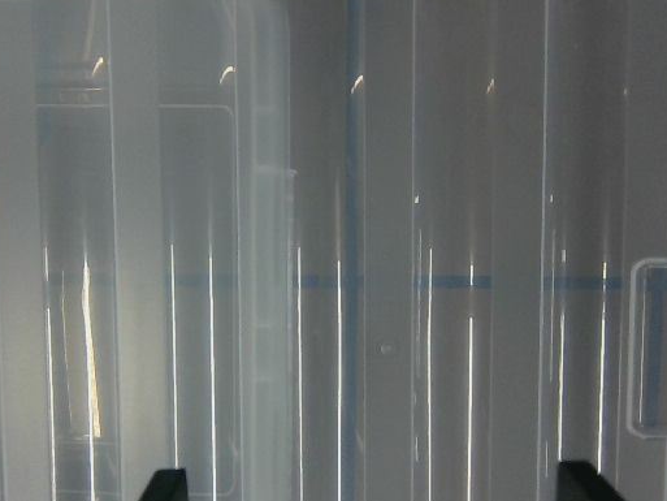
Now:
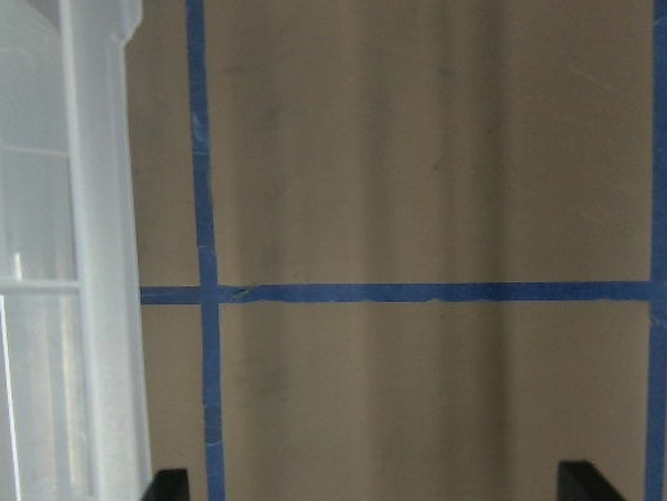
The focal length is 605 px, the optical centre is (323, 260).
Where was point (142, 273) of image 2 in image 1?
[307, 266]
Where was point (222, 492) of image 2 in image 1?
[357, 422]
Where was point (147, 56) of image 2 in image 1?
[318, 116]
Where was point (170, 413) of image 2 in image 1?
[322, 365]
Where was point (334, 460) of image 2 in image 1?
[437, 398]
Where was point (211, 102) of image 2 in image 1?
[361, 149]
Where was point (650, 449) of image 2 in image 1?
[650, 390]
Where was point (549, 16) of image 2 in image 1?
[589, 101]
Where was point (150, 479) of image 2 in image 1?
[302, 414]
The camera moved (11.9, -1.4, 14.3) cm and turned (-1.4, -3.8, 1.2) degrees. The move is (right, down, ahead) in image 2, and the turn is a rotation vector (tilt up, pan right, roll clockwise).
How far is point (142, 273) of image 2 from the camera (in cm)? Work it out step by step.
In image 1: (307, 266)
Lens distortion: small
With the camera's turn undone = (307, 266) rotated by (1.4, 3.8, -1.2) degrees = (347, 251)
Shift in x = 347 - 142 = 205 px
Pixels from centre = 347 - 323 = 24 px
Depth = (focal length · move right - pixels from centre · move ahead) / shift = (605 · 11.9 - 24 · 14.3) / 205 = (7199.5 - 343.2) / 205 = 6856.3 / 205 = 33.4 cm
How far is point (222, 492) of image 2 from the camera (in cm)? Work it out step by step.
In image 1: (357, 422)
Lens distortion: small
With the camera's turn undone = (357, 422) rotated by (1.4, 3.8, -1.2) degrees = (400, 406)
Shift in x = 400 - 222 = 178 px
Pixels from centre = 400 - 323 = 77 px
Depth = (focal length · move right - pixels from centre · move ahead) / shift = (605 · 11.9 - 77 · 14.3) / 178 = (7199.5 - 1101.1) / 178 = 6098.4 / 178 = 34.3 cm
